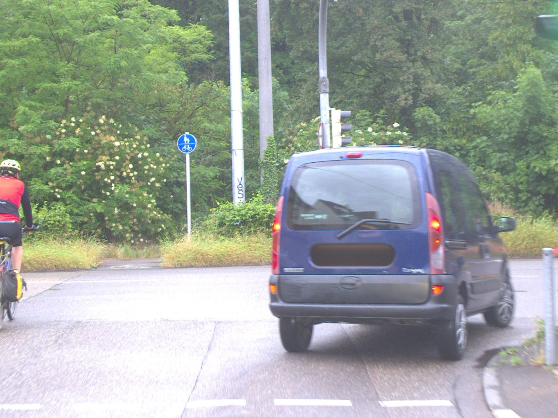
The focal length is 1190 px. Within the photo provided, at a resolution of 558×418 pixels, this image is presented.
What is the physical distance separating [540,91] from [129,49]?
37.6ft

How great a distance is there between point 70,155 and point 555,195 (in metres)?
13.4

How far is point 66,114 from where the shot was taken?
3285 centimetres

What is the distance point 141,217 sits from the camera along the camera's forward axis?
3021 cm

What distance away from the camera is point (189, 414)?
25.8ft

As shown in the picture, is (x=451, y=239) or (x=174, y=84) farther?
(x=174, y=84)

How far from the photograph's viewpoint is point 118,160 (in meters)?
30.3

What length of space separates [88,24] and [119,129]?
2.88m

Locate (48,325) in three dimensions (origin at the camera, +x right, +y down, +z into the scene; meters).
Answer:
(-2.51, 1.26, 12.95)

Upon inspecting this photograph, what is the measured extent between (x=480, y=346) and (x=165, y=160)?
20496 millimetres

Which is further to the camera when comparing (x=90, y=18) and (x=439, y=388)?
(x=90, y=18)

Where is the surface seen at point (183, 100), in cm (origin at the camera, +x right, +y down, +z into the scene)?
(-271, -306, 3386)

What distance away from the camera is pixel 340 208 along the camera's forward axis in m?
9.96

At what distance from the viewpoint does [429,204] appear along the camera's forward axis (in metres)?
9.56

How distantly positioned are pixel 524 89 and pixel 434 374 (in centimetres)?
2595

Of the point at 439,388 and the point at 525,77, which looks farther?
the point at 525,77

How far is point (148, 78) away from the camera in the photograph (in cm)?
3068

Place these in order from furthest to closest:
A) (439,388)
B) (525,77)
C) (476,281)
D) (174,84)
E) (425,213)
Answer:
1. (525,77)
2. (174,84)
3. (476,281)
4. (425,213)
5. (439,388)

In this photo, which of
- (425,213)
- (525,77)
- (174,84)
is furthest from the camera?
(525,77)

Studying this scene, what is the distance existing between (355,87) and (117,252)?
9.93 m

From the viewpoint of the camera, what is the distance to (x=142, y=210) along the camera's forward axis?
100 feet

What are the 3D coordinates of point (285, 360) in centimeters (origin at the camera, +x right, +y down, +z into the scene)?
(5, 128, 1017)

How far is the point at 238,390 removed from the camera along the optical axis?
345 inches
